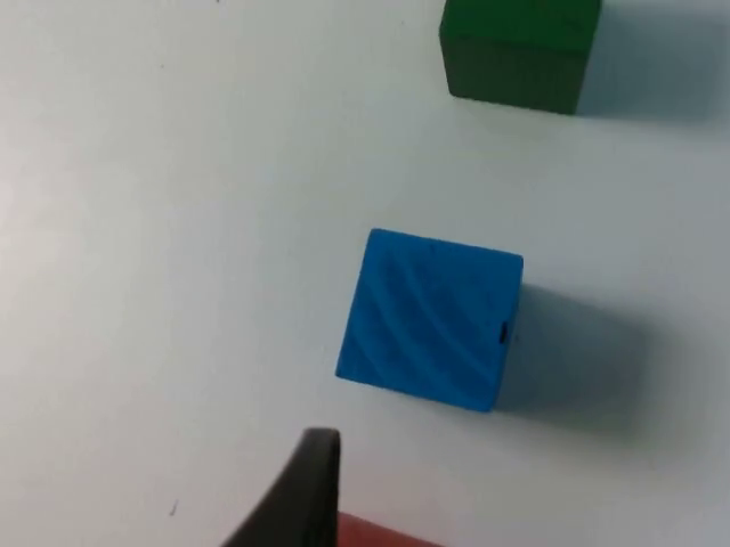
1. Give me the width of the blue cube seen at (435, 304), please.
2.0 in.
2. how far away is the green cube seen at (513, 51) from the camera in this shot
9.2 in.
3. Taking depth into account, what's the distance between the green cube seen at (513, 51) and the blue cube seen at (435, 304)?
3.6 in.
